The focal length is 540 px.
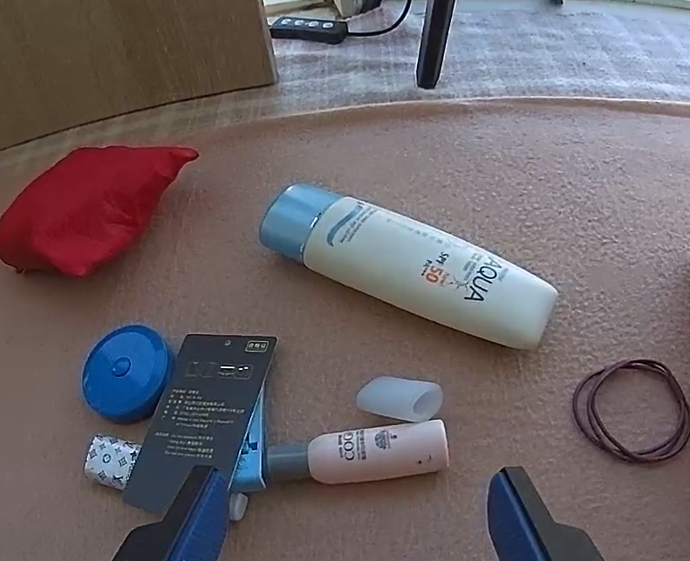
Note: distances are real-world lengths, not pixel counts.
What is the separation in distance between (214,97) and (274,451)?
29.2 centimetres

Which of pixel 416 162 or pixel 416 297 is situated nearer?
pixel 416 297

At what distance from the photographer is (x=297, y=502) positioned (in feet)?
0.706

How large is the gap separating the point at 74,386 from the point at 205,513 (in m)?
0.211

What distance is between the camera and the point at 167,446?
8.59 inches

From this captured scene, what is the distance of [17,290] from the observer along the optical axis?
318 mm

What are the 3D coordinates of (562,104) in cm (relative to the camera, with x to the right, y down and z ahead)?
(14.5, -12.1, 33.0)

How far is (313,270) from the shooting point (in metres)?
0.267

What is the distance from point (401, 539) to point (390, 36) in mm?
369

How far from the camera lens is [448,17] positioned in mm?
354

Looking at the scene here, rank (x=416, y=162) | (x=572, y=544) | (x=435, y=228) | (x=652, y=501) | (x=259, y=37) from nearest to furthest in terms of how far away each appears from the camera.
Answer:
(x=572, y=544) → (x=652, y=501) → (x=435, y=228) → (x=416, y=162) → (x=259, y=37)

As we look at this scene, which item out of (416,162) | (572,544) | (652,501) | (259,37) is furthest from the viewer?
(259,37)

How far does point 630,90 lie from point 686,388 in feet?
0.759

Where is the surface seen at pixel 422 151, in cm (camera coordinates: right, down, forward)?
(4.7, -7.9, 32.0)

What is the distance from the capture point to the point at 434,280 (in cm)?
23.7

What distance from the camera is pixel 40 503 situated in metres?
0.231

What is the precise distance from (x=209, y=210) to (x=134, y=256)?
5.4 centimetres

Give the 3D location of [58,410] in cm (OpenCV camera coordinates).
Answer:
(-15.8, 6.8, 26.0)

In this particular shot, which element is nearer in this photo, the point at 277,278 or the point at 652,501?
the point at 652,501

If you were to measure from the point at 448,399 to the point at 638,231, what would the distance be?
0.144 m

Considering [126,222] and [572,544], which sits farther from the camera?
[126,222]

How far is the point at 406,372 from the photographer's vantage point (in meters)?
0.241

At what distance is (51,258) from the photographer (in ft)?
0.855
